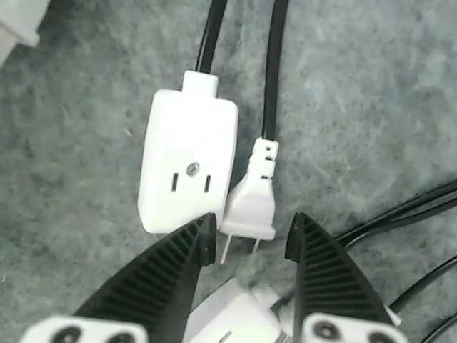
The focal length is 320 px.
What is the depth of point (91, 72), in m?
0.118
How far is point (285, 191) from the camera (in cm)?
13.5
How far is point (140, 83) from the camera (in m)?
0.121
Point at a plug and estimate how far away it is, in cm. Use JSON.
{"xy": [193, 125], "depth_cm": 10.8}
